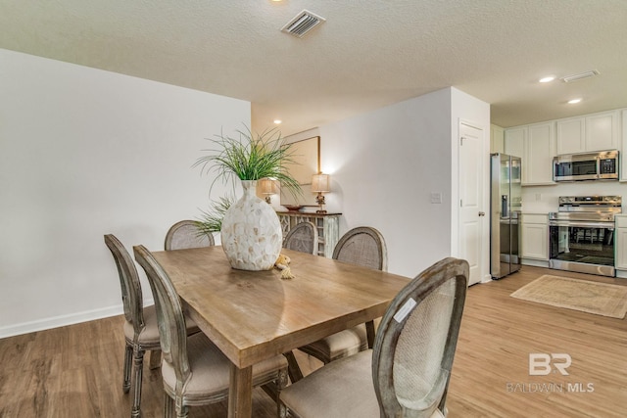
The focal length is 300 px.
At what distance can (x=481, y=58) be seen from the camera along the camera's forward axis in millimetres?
2826

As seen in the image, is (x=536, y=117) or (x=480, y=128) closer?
(x=480, y=128)

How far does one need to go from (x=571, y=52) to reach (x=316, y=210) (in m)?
3.81

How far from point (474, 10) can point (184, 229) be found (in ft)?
9.01

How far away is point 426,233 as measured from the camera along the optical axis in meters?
3.83

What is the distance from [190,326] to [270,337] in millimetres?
1128

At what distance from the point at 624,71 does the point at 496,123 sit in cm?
218

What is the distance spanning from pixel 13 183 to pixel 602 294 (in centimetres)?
623

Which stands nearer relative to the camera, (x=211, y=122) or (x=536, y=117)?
(x=211, y=122)

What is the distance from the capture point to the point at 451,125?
358 cm

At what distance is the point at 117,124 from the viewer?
3088mm

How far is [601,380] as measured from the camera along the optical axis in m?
1.90

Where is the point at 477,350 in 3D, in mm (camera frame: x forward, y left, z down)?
(2273, -1234, 1068)

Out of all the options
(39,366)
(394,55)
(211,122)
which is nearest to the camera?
(39,366)

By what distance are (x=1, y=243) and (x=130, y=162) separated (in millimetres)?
1232

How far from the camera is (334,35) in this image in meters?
2.40

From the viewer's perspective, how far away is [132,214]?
3.19 m

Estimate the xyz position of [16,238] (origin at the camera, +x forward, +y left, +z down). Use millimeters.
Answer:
(2648, 2605, 258)

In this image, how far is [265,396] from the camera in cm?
176

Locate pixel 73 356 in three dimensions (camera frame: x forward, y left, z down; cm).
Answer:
(222, 176, 108)

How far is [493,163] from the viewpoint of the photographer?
14.0 feet

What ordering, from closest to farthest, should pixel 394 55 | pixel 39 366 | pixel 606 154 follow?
pixel 39 366
pixel 394 55
pixel 606 154

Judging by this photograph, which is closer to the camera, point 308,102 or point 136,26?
point 136,26
